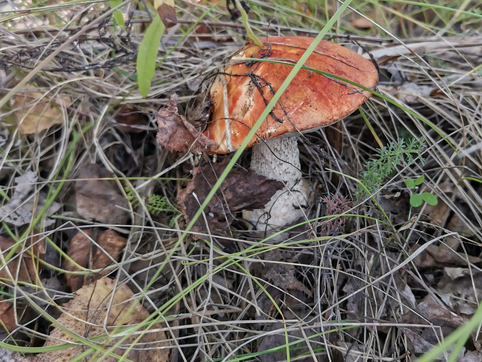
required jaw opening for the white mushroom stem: 0.034 m
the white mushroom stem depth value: 0.268 m
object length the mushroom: 0.091 m
